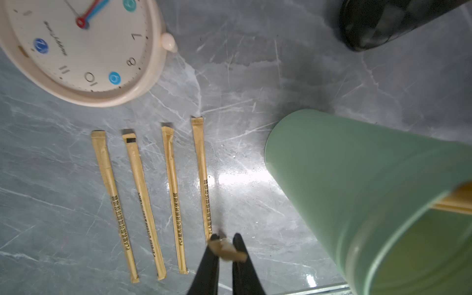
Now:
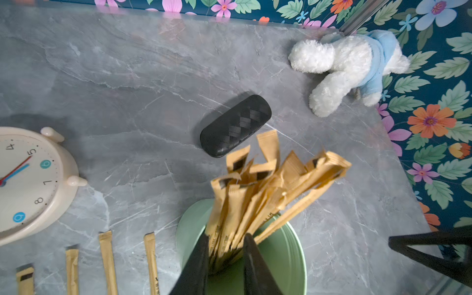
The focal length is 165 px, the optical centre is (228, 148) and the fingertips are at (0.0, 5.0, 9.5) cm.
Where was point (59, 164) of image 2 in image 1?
[149, 9]
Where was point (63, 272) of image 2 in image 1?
[160, 145]
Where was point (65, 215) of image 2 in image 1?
[156, 87]
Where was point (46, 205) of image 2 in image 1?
[140, 70]
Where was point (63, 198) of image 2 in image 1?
[157, 65]
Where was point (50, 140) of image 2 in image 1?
out of view
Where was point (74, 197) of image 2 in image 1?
[163, 65]
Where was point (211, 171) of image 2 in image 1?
[331, 72]
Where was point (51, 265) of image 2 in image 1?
[149, 136]
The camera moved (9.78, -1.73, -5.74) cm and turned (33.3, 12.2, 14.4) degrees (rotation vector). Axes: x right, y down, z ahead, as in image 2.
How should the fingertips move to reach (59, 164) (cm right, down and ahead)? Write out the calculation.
In image 1: (149, 9)
Lens distortion: small
Corrected for the turn = (149, 9) rotated by (-33.3, -12.2, -14.4) degrees = (106, 143)
Shift in x = 106 - 59 = 47 px
Pixels from centre = 106 - 228 = -122 px
Depth = (focal length * move right - pixels from centre * move ahead) / shift = (165 * 9.78 - (-122) * (-5.74)) / 47 = (1613.7 - 700.28) / 47 = 913.42 / 47 = 19.4 cm
Right of the camera = (x - centre x) * depth / focal length = (59 - 228) * 19.4 / 165 = -19.9 cm
Down from the camera = (y - centre y) * depth / focal length = (164 - 148) * 19.4 / 165 = 1.9 cm
Offset = (right, down, depth) - fingertips = (-19.9, 1.9, 19.4) - (0.0, 5.0, 9.5) = (-19.9, -3.1, 9.9) cm
Would closing now pinch that exact spot? no
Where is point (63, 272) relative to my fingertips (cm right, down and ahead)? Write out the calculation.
In image 1: (160, 145)
Lens distortion: small
Corrected for the turn = (160, 145) rotated by (-33.3, -12.2, -14.4) degrees = (107, 292)
Shift in x = 107 - 63 = 44 px
Pixels from centre = 107 - 228 = -121 px
Depth = (focal length * move right - pixels from centre * move ahead) / shift = (165 * 9.78 - (-121) * (-5.74)) / 44 = (1613.7 - 694.54) / 44 = 919.16 / 44 = 20.9 cm
Right of the camera ~ -21.0 cm
Down from the camera ~ 14.9 cm
Offset = (right, down, depth) - fingertips = (-21.0, 14.9, 20.9) - (0.0, 5.0, 9.5) = (-21.0, 9.9, 11.4) cm
Would closing now pinch that exact spot? no
